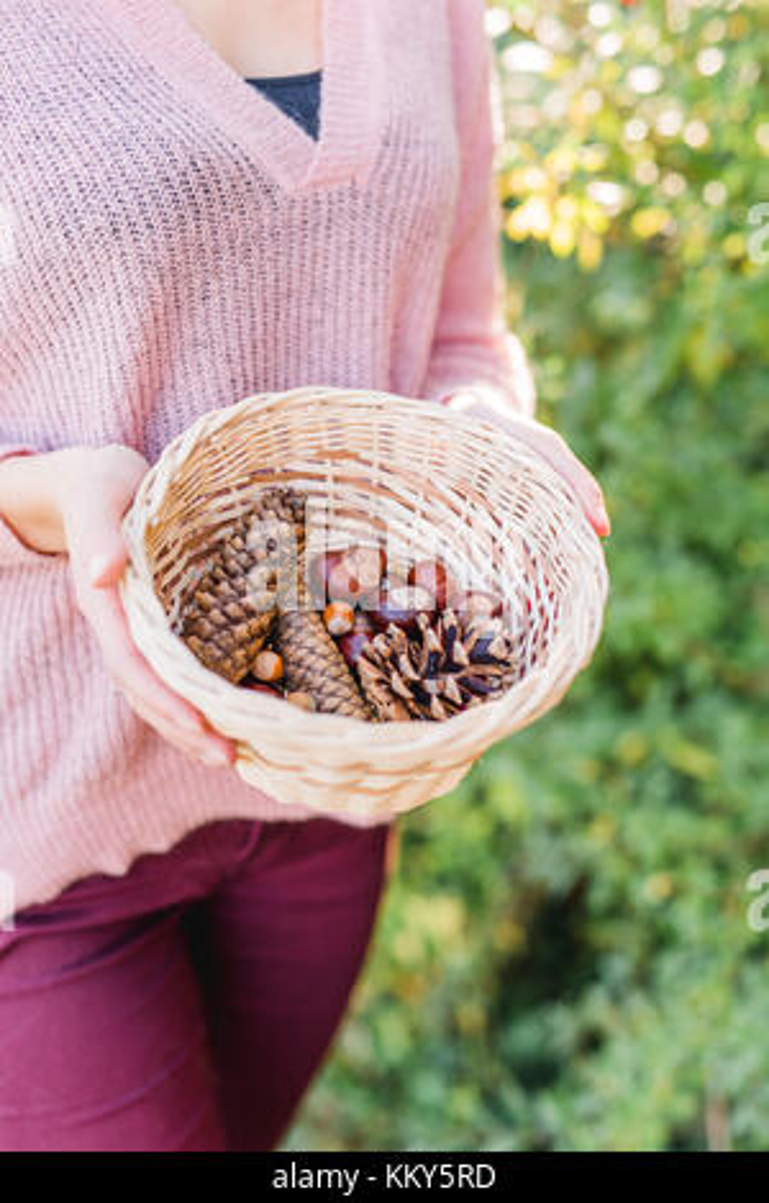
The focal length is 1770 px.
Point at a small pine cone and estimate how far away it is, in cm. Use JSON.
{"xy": [244, 586], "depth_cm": 87.5}
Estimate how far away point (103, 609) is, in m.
0.788
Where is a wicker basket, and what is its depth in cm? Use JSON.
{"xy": [362, 501], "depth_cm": 93.6}
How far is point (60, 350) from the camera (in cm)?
85.8
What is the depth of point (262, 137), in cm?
85.7
